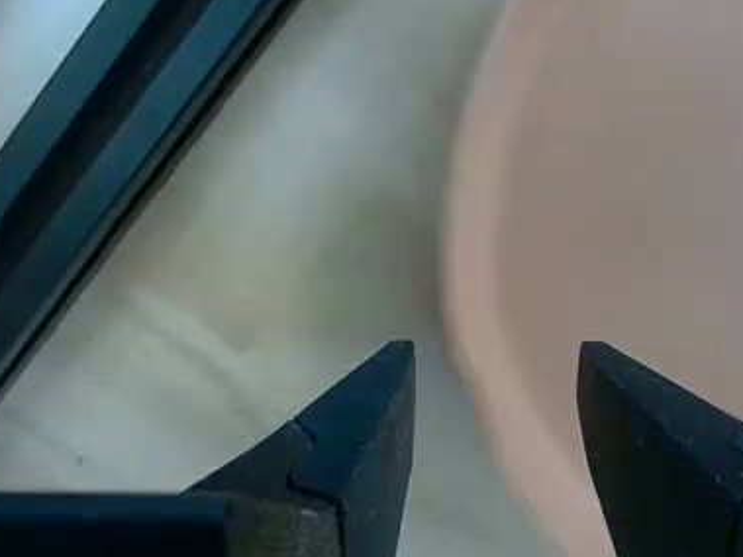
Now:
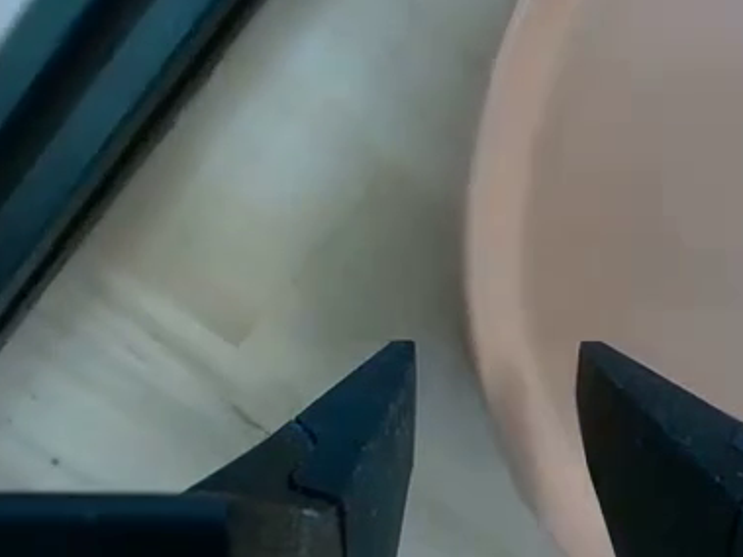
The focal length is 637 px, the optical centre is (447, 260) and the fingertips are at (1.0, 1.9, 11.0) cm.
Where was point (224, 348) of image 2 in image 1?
[231, 354]
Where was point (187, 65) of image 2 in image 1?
[201, 104]
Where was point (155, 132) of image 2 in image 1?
[172, 161]
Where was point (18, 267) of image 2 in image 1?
[57, 284]
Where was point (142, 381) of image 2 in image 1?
[158, 385]
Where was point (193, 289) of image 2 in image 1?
[205, 300]
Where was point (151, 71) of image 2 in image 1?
[174, 110]
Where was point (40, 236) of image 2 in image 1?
[76, 255]
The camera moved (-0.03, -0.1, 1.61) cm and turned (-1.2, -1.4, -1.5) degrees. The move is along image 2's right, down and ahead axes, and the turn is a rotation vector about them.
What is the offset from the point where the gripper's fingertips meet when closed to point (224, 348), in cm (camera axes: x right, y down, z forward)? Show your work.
Same point in image 1: (231, 354)
Lens distortion: small
Corrected for the turn = (231, 354) rotated by (1.2, 1.4, 1.5) degrees = (247, 334)
Parallax in x = 247 - 224 = 23 px
Pixels from centre = 247 - 447 = -200 px
Depth = (focal length * move right - pixels from centre * move ahead) / parallax = (637 * (-0.03) - (-200) * 1.61) / 23 = (-19.11 - (-322)) / 23 = 302.89 / 23 = 13.2 cm
Right of the camera = (x - centre x) * depth / focal length = (224 - 447) * 13.2 / 637 = -4.6 cm
Down from the camera = (y - centre y) * depth / focal length = (348 - 260) * 13.2 / 637 = 1.8 cm
From the fingertips = (right, down, depth) - fingertips = (-4.6, 1.8, 13.2) - (1.0, 1.9, 11.0) = (-5.6, -0.1, 2.2) cm
Between the fingers? no
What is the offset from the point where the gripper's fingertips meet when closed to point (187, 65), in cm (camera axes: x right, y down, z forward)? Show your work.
Same point in image 1: (201, 104)
Lens distortion: small
Corrected for the turn = (201, 104) rotated by (1.2, 1.4, 1.5) degrees = (222, 85)
Parallax in x = 222 - 187 = 35 px
Pixels from centre = 222 - 447 = -225 px
Depth = (focal length * move right - pixels from centre * move ahead) / parallax = (637 * (-0.03) - (-225) * 1.61) / 35 = (-19.11 - (-362.25)) / 35 = 343.14 / 35 = 9.8 cm
Right of the camera = (x - centre x) * depth / focal length = (187 - 447) * 9.8 / 637 = -4.0 cm
Down from the camera = (y - centre y) * depth / focal length = (65 - 260) * 9.8 / 637 = -3.0 cm
From the fingertips = (right, down, depth) - fingertips = (-4.0, -3.0, 9.8) - (1.0, 1.9, 11.0) = (-5.0, -4.9, -1.2) cm
Between the fingers? no
